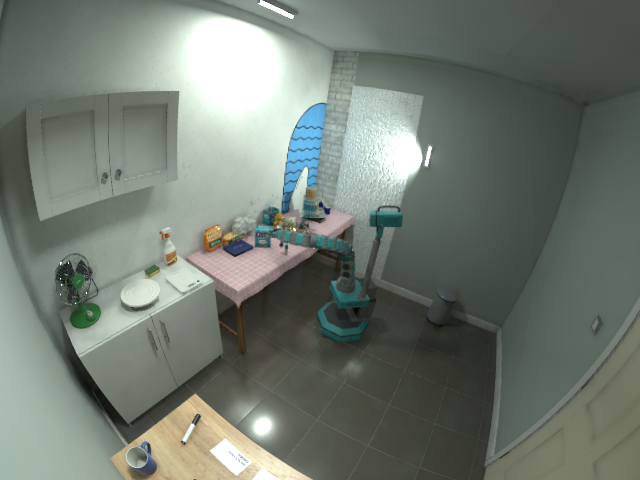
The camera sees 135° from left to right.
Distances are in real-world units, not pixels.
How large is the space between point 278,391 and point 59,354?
1.50 meters

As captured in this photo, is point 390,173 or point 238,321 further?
point 390,173

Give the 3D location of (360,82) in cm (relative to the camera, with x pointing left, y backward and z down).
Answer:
(-42.6, -251.8, -165.8)

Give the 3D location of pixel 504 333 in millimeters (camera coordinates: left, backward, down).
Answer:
(-1989, -2349, 1008)

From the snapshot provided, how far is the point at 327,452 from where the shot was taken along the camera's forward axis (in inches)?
54.82

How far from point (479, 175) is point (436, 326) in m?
1.59

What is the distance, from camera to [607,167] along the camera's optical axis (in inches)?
41.50

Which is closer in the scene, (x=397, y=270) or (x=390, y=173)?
(x=390, y=173)

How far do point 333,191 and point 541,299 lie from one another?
8.087 feet

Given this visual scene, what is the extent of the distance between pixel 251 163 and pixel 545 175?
268.8cm

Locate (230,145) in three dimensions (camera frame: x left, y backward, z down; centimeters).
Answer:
(67.5, -189.6, -71.3)

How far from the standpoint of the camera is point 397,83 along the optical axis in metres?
2.33

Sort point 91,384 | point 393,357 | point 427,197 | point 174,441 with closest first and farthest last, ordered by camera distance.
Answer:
point 174,441 → point 91,384 → point 393,357 → point 427,197

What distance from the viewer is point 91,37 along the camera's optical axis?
72.7cm

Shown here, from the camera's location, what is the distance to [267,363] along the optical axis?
2.02m

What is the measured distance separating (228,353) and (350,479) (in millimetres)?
1359

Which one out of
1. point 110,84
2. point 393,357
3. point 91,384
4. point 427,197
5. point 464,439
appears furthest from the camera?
point 427,197

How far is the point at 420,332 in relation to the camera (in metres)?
2.55

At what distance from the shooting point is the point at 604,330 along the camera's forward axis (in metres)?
0.78

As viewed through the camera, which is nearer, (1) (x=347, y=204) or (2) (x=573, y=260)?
(2) (x=573, y=260)

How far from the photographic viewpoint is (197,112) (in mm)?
1528

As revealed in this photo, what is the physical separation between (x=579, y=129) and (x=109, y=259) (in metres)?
3.83

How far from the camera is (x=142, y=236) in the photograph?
1493 millimetres
